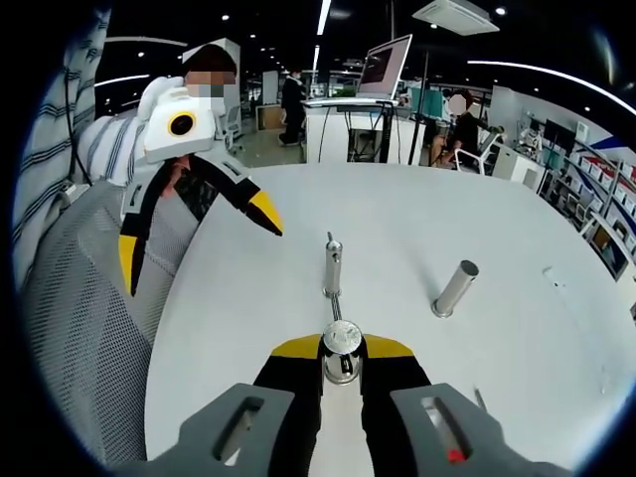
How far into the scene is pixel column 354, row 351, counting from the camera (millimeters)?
97 millimeters
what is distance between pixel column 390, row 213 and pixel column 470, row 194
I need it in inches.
11.1 inches
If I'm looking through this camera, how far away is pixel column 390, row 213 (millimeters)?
337 millimeters
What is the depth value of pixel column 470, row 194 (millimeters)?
437 millimeters
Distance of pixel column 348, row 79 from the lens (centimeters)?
382.4 centimeters
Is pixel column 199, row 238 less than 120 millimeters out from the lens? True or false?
false
